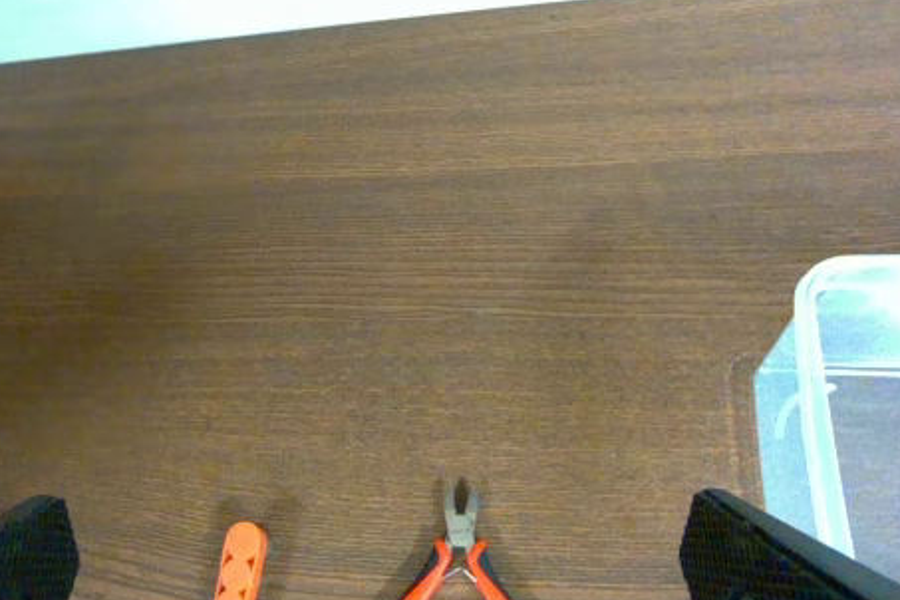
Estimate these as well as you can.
In the camera's picture, would you move the gripper up or down to point at the red-black pliers?
A) down B) up
A

The container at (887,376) is to the right of the end effector, true?
A) Yes B) No
A

Suppose you drive the end effector forward by 0.3m. Would you still come up short of the container?
A) No B) Yes
A

Is the red-black pliers on the gripper's right or left side?
A) right B) left
A

The red-black pliers: how far in front of the fingers, along the direction the hand points?
A) 0.340m B) 0.036m C) 0.161m D) 0.076m
C

